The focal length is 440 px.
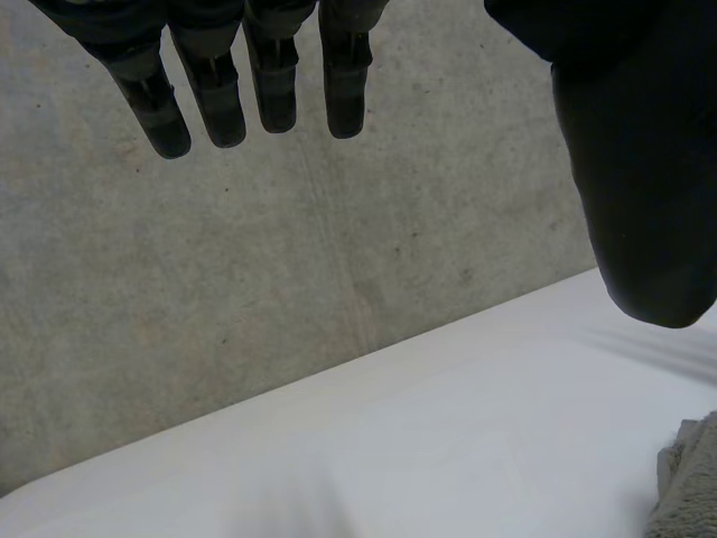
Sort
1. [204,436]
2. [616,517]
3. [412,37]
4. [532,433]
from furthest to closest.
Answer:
1. [412,37]
2. [204,436]
3. [532,433]
4. [616,517]

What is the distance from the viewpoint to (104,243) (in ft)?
2.015

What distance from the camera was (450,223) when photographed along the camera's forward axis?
0.763 meters

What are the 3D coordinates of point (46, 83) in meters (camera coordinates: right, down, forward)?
(-0.413, -0.250, 0.575)

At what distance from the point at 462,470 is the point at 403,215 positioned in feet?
1.464

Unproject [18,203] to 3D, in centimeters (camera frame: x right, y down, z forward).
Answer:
(-45.4, -9.2, 58.0)

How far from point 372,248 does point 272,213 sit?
0.170 metres

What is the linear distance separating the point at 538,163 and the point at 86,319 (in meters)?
0.783

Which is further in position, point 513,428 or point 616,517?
point 513,428

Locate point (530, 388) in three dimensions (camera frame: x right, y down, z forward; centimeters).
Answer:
(18.9, 12.8, 48.4)

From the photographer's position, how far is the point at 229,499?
43.0 centimetres

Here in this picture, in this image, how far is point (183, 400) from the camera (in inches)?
26.14

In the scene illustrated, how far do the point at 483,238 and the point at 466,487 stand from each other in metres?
0.505

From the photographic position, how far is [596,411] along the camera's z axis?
410mm

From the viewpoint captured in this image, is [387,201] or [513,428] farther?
[387,201]

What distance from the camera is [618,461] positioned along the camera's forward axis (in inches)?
13.41

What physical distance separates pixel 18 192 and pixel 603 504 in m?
0.732

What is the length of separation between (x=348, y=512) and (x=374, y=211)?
18.43 inches

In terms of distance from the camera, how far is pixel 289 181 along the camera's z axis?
679 mm

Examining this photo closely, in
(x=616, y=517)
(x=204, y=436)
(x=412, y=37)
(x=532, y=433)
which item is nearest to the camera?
(x=616, y=517)

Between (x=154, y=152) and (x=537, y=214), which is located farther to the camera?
(x=537, y=214)

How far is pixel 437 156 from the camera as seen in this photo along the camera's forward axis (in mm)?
744

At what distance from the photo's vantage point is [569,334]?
1.943ft
